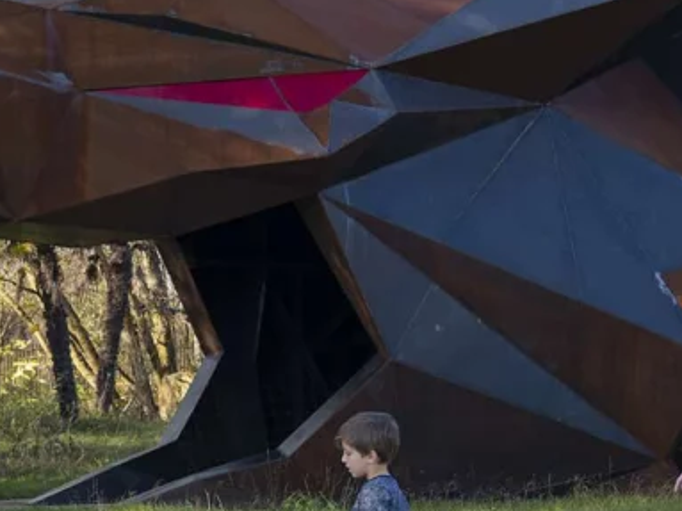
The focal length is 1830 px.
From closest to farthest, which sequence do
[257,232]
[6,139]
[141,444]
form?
[6,139] → [257,232] → [141,444]

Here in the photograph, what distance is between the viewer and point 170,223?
565 inches

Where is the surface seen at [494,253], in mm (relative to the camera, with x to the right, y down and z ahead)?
(1187, -10, 14379)

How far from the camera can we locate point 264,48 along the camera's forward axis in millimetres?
14090

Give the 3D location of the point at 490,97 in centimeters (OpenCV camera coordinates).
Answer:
(118, -126, 1479)

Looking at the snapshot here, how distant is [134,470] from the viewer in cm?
1544

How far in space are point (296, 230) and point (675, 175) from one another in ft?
11.7

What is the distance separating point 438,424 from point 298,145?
2.48 meters

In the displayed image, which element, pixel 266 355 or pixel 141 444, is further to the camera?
pixel 141 444

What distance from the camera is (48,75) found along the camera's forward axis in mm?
13707

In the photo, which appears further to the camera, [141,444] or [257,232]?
[141,444]

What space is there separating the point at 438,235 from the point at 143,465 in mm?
3359

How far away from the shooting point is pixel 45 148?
13.6 metres

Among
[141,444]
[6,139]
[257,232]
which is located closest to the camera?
[6,139]

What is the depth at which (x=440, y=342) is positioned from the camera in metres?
14.2

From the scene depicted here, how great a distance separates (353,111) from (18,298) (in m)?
17.5

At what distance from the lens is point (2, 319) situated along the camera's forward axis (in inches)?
1409

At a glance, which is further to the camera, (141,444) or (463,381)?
(141,444)

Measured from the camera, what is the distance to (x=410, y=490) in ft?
47.6

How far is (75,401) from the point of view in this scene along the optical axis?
28.2 metres

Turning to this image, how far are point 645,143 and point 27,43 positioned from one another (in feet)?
16.6

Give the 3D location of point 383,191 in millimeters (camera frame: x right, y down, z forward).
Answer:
(326, -492, 14253)

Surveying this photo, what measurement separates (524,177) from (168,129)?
2934mm
